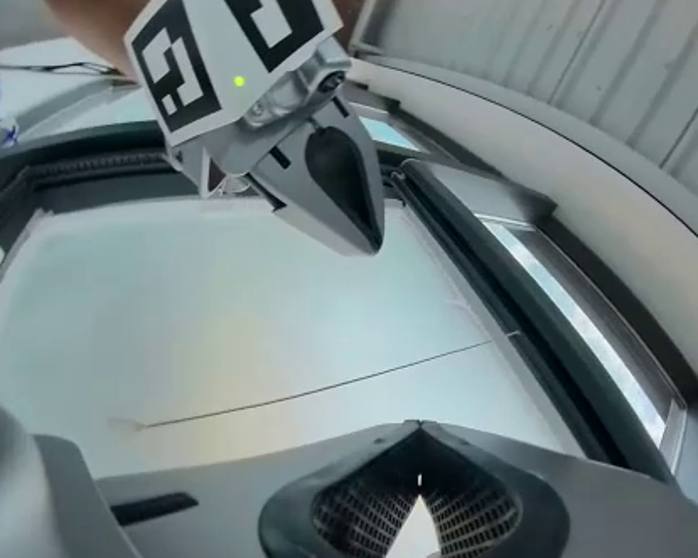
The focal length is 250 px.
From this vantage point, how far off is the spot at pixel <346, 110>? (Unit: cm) 16.2cm
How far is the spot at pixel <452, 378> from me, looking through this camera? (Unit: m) 0.280m
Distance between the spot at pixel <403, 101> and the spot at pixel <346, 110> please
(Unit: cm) 223.2cm
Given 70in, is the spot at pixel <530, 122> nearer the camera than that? yes
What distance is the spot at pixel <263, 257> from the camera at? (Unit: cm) 36.9cm
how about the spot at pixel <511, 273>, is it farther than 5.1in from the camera yes
